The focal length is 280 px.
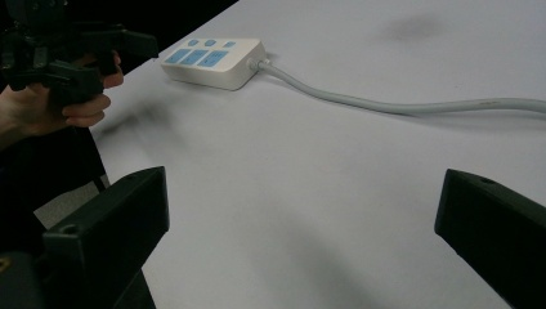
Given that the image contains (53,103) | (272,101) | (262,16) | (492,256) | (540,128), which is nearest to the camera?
(492,256)

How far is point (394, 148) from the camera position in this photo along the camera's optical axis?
0.20 metres

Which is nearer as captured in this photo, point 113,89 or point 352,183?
point 352,183

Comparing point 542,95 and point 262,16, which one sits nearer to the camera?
point 542,95

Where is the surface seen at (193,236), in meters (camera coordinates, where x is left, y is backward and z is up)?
(0.061, -0.216, -0.064)

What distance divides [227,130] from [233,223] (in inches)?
4.38

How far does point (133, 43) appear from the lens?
31.5 centimetres

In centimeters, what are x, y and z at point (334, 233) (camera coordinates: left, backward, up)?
(-3.9, -17.6, -5.0)

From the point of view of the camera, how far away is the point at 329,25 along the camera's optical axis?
35.9 cm

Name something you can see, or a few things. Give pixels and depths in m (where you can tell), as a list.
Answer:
- strip [213, 59]: 0.347 m
- cable [398, 107]

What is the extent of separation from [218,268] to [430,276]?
0.421 ft

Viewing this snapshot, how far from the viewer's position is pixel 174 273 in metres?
0.20

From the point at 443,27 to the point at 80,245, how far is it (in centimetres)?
32.7

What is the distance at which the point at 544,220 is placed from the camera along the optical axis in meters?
0.06

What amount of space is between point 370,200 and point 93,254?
159mm

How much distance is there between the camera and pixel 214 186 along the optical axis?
244 mm

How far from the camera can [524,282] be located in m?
0.06

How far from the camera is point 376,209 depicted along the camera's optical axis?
0.18 meters
